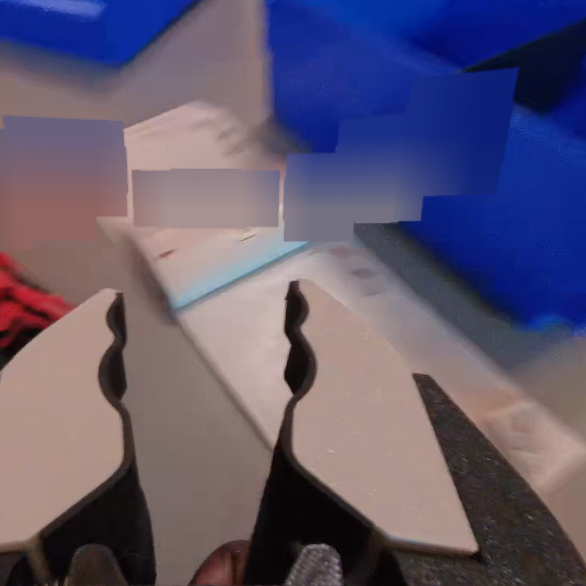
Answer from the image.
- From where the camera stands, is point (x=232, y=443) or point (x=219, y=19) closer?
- point (x=232, y=443)
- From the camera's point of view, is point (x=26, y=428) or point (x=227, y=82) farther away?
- point (x=227, y=82)
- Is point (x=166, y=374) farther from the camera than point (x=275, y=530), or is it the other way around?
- point (x=166, y=374)
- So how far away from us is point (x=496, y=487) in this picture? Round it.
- around 3in
